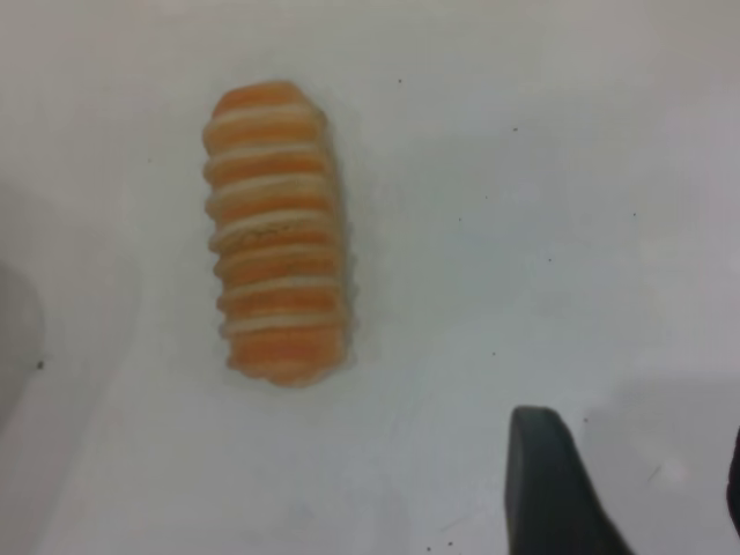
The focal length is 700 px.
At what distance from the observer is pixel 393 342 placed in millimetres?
329

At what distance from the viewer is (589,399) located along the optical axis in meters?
0.300

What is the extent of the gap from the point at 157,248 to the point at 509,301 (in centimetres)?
18.6

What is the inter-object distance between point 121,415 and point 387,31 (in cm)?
24.0

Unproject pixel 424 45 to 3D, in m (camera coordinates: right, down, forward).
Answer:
(0.031, -0.121, 0.359)

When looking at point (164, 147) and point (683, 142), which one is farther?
point (164, 147)

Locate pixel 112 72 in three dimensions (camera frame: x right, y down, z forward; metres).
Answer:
(-0.145, -0.122, 0.410)

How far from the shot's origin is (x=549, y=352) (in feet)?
1.013

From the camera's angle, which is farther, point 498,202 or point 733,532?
point 498,202

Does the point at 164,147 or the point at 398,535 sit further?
the point at 164,147

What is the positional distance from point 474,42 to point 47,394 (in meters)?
0.285

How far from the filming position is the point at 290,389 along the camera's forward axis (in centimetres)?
33.7

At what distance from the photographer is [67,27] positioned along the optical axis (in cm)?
42.7

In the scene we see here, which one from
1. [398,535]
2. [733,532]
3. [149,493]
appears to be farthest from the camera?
[149,493]

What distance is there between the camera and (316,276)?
30.9 cm

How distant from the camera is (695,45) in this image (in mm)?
321

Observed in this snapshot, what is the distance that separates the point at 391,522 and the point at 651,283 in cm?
15.3

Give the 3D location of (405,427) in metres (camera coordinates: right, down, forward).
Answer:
(0.019, 0.065, 0.318)

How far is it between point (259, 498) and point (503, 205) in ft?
0.585

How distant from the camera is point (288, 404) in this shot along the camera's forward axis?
0.336m

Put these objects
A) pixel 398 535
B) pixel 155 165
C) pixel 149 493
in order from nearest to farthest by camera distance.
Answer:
pixel 398 535 → pixel 149 493 → pixel 155 165

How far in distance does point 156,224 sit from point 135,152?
4.7 centimetres

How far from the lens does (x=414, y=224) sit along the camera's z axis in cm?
33.9
